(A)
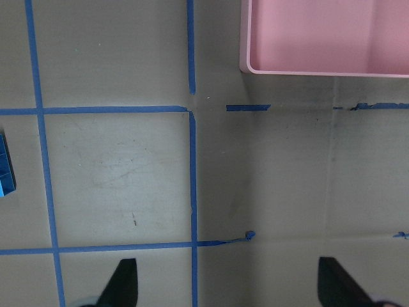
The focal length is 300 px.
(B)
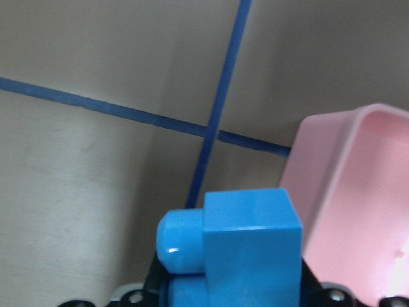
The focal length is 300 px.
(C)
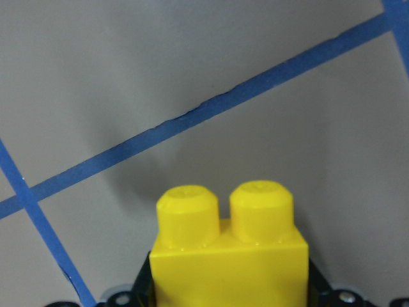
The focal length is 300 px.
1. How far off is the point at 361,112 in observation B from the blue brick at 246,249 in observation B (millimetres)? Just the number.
154
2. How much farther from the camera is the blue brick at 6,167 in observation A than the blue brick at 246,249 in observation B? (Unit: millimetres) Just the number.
360
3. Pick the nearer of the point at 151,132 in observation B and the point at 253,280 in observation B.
point at 253,280 in observation B
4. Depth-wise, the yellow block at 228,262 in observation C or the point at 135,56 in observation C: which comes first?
yellow block at 228,262 in observation C
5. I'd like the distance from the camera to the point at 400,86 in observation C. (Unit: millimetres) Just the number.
162
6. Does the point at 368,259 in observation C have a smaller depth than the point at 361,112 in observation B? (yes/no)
yes
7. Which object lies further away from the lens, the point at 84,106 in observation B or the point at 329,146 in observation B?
point at 84,106 in observation B
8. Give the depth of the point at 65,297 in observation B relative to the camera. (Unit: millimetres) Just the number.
297
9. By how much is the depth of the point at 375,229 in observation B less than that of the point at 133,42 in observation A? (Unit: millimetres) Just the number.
149
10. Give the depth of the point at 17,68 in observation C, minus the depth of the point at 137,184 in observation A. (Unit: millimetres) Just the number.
-328
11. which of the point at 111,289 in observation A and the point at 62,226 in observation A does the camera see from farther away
point at 62,226 in observation A
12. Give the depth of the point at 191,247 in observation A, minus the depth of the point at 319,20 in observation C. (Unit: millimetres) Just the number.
372
